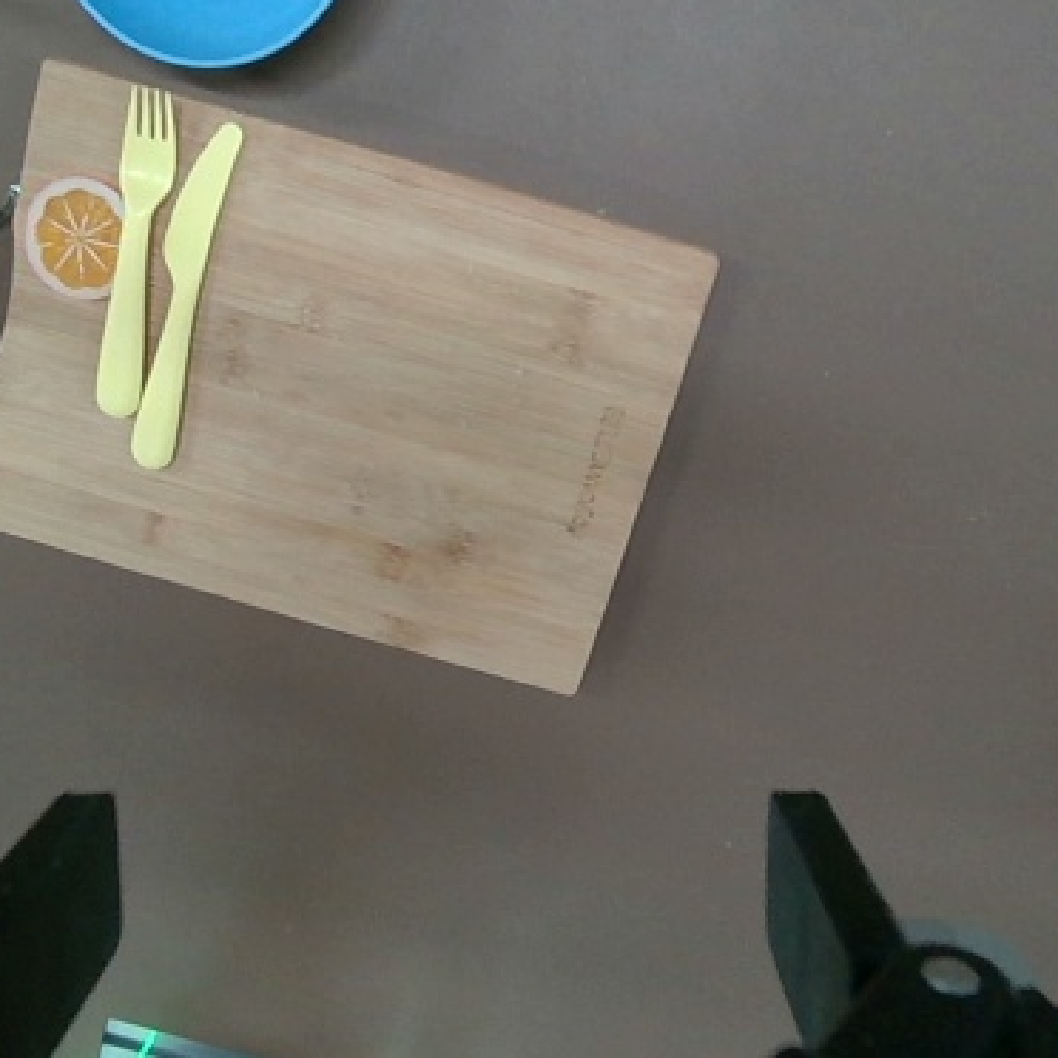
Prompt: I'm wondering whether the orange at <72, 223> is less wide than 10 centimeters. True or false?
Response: true

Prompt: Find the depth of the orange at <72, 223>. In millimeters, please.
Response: about 528 millimeters

